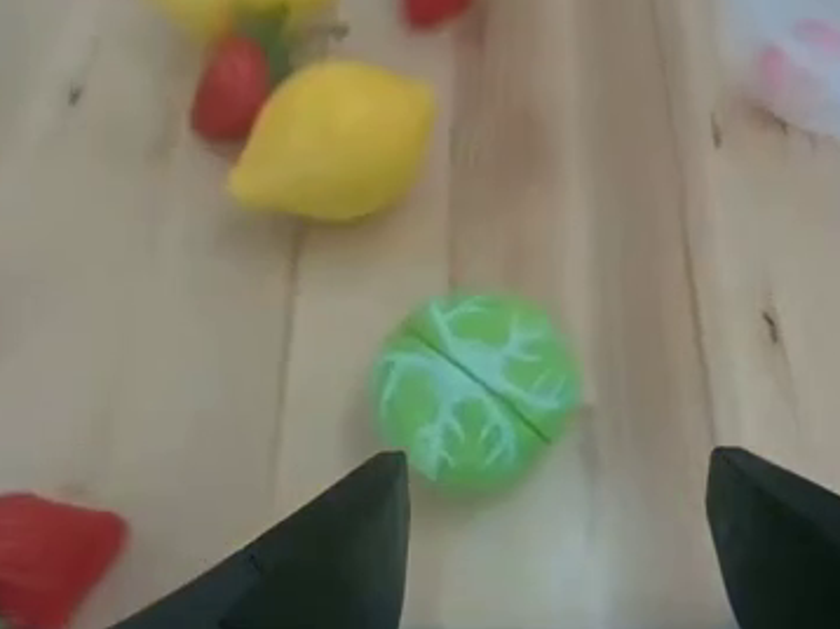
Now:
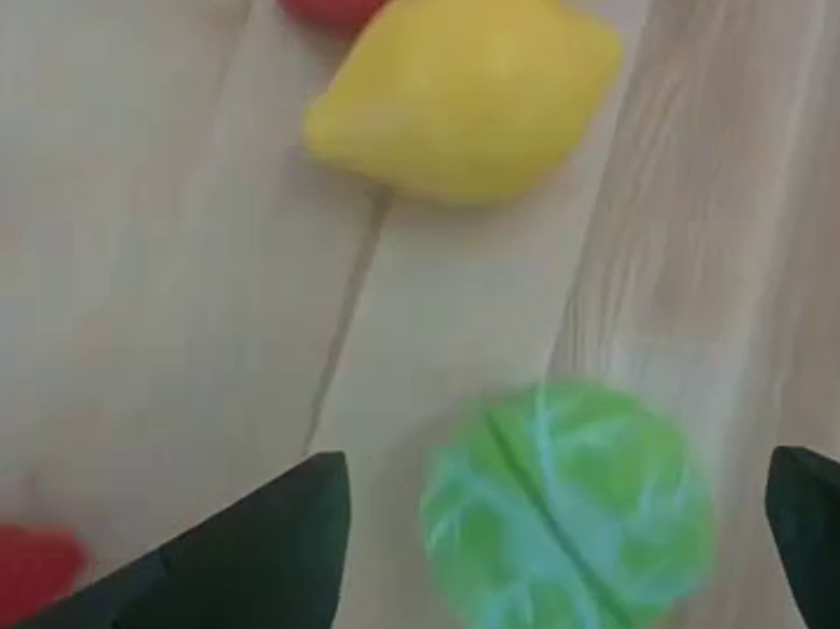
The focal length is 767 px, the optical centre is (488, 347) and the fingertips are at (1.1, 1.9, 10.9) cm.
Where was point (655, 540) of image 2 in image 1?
[531, 357]
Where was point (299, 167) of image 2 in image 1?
[229, 230]
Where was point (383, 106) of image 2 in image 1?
[282, 163]
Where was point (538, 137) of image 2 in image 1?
[397, 156]
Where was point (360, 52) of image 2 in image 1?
[258, 134]
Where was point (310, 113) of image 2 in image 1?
[230, 181]
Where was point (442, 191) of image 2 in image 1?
[337, 212]
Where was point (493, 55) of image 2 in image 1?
[355, 111]
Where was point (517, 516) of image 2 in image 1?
[434, 365]
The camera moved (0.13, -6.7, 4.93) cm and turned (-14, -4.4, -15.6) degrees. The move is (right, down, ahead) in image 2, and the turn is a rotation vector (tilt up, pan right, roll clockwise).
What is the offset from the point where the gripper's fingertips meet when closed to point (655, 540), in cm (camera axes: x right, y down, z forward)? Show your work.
In image 1: (531, 357)
Lens distortion: small
Corrected for the turn = (531, 357) rotated by (14, 4.4, 15.6) degrees = (613, 188)
Shift in y = 188 - 540 = -352 px
Pixels from centre = 188 - 347 = -159 px
Depth = (focal length * move down - pixels from centre * move ahead) / shift = (767 * (-6.7) - (-159) * 4.93) / (-352) = (-5138.9 - (-783.87)) / (-352) = -4355.03 / (-352) = 12.4 cm
Right of the camera = (x - centre x) * depth / focal length = (655 - 488) * 12.4 / 767 = 2.7 cm
Down from the camera = (y - centre y) * depth / focal length = (540 - 347) * 12.4 / 767 = 3.1 cm
Offset = (right, down, depth) - fingertips = (2.7, 3.1, 12.4) - (1.1, 1.9, 10.9) = (1.6, 1.2, 1.5) cm
If I closed now, would that point be between the fingertips? maybe
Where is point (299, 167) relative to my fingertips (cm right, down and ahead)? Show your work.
In image 1: (229, 230)
Lens distortion: small
Corrected for the turn = (229, 230) rotated by (14, 4.4, 15.6) degrees = (344, -30)
Shift in y = -30 - 167 = -197 px
Pixels from centre = -30 - 347 = -377 px
Depth = (focal length * move down - pixels from centre * move ahead) / shift = (767 * (-6.7) - (-377) * 4.93) / (-197) = (-5138.9 - (-1858.61)) / (-197) = -3280.29 / (-197) = 16.7 cm
Right of the camera = (x - centre x) * depth / focal length = (299 - 488) * 16.7 / 767 = -4.1 cm
Down from the camera = (y - centre y) * depth / focal length = (167 - 347) * 16.7 / 767 = -3.9 cm
Offset = (right, down, depth) - fingertips = (-4.1, -3.9, 16.7) - (1.1, 1.9, 10.9) = (-5.2, -5.8, 5.8) cm
If I closed now, would that point be between the fingertips? no
